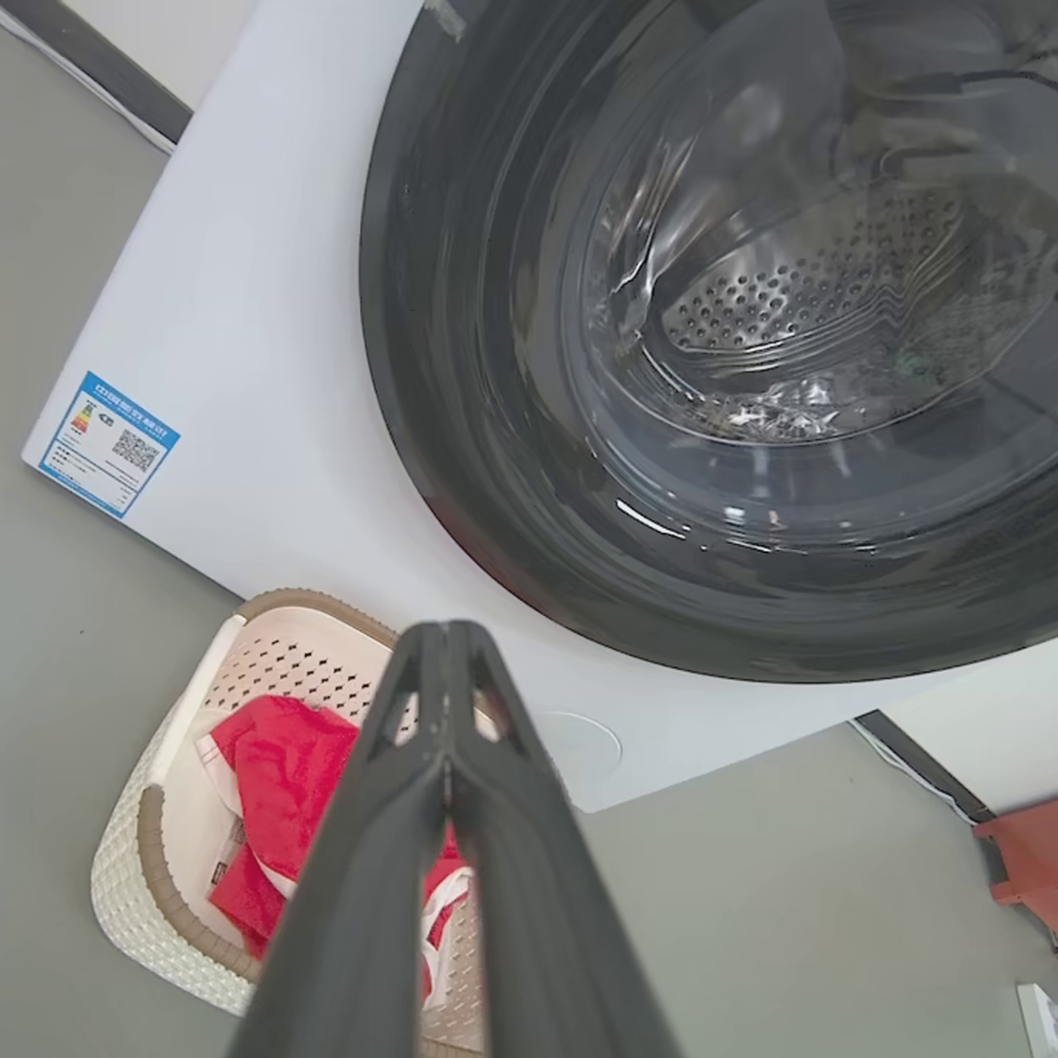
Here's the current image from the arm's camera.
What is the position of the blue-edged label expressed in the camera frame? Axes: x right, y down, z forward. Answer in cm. -23.7, -6.0, 52.3
